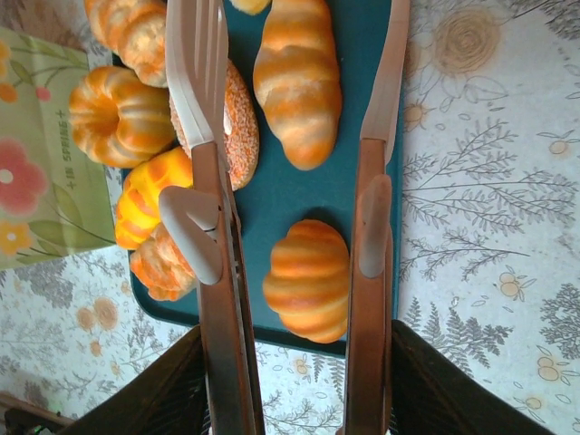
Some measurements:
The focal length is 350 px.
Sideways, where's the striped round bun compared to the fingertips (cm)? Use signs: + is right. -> 1
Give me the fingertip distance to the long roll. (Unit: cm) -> 18
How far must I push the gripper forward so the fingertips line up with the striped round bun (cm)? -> 13
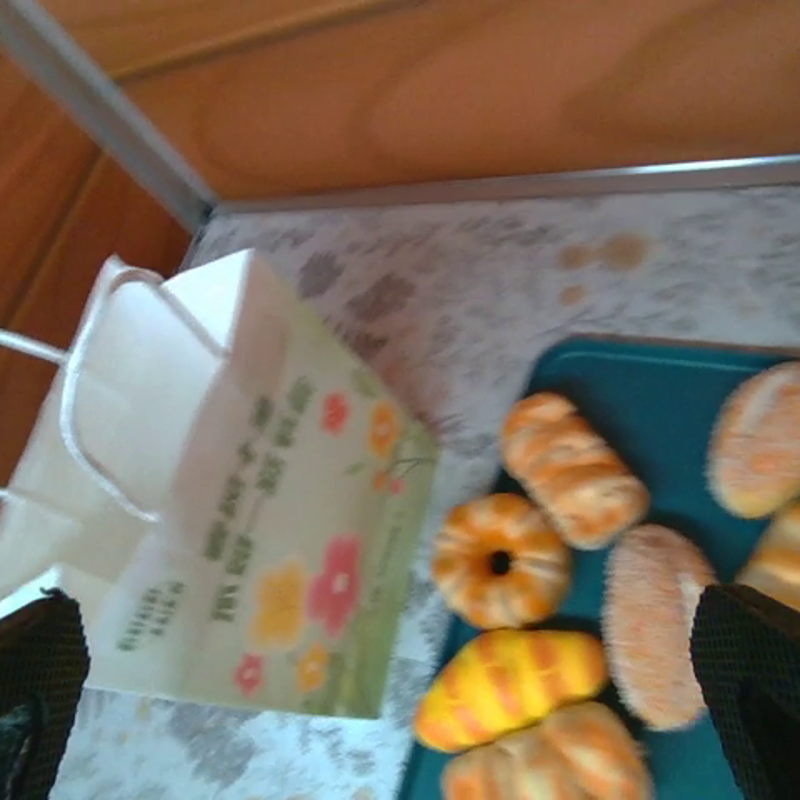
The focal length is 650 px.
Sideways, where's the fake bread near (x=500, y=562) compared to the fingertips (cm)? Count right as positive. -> 8
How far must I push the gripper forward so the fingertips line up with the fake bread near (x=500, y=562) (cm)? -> 27
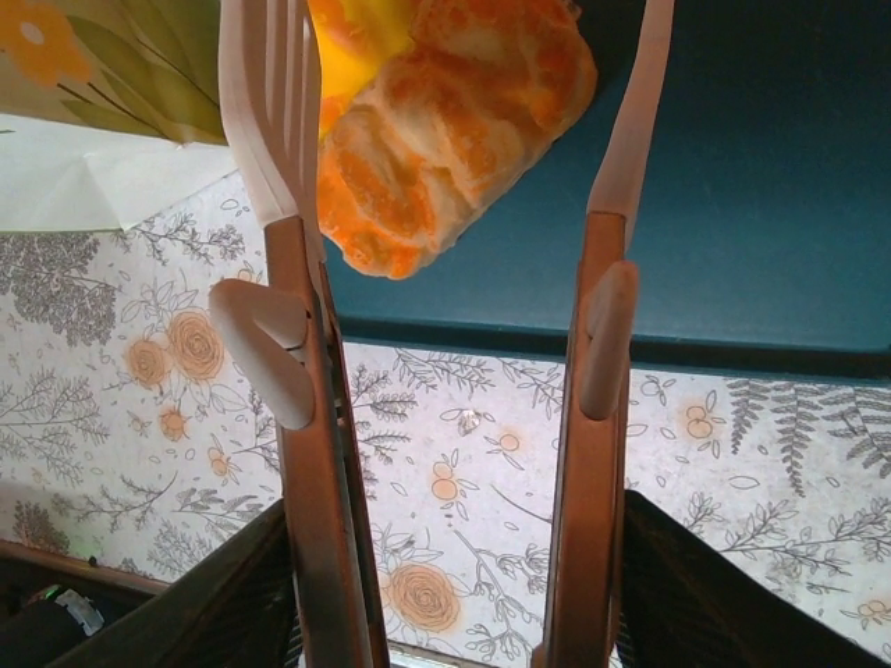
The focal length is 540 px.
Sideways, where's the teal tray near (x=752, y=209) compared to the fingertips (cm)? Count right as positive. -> 10
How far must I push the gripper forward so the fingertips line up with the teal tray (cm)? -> 11
